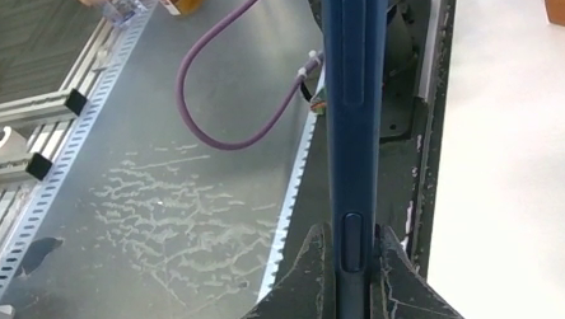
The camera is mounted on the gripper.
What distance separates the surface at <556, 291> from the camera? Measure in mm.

352 millimetres

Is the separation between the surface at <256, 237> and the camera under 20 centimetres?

No

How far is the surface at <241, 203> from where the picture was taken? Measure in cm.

55.1 centimetres

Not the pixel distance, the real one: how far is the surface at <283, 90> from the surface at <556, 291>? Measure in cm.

36.7 centimetres

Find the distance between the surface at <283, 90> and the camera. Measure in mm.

622 millimetres

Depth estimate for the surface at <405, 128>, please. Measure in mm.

493 millimetres

